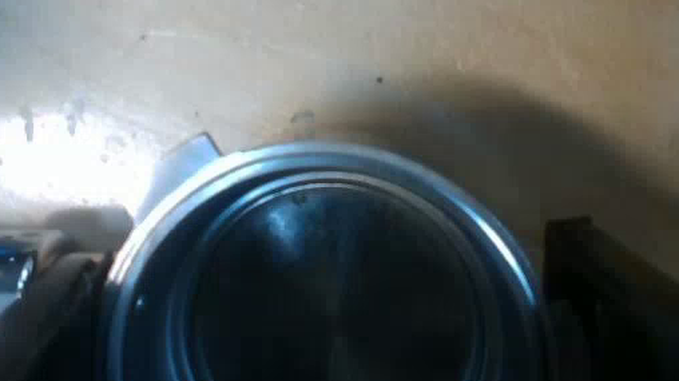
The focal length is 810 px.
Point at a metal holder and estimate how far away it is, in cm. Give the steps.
Pixel: (320, 162)
Endpoints: (107, 282), (537, 282)
Size in the image = 537 − 107 = 430 px
True size ≈ 5.5 cm
Distance from the camera = focal length × true size / size in the image = 810 × 5.5 / 430 = 10.4 cm
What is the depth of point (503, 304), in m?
0.110
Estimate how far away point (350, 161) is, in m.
0.106
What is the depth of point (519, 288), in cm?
10.5
